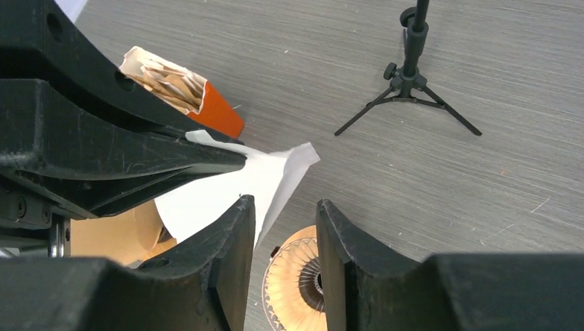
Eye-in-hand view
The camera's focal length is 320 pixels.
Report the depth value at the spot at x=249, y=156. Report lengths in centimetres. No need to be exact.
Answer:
19 cm
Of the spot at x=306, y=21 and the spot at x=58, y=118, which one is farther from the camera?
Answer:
The spot at x=306, y=21
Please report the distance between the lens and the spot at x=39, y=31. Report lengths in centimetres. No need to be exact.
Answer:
8 cm
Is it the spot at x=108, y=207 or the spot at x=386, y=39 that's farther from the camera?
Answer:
The spot at x=386, y=39
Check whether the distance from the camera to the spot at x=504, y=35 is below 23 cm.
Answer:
No
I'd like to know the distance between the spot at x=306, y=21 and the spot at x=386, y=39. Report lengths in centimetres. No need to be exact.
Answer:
13 cm
